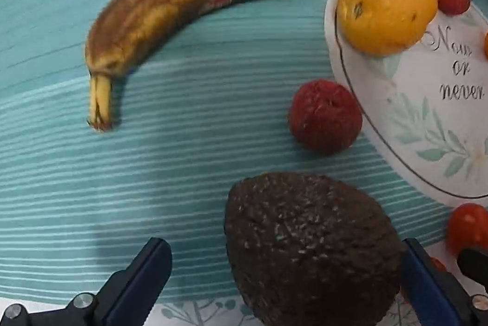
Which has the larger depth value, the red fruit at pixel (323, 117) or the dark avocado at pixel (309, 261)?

the red fruit

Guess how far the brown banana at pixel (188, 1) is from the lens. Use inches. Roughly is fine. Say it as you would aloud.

five inches

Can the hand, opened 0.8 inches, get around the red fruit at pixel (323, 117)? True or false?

false

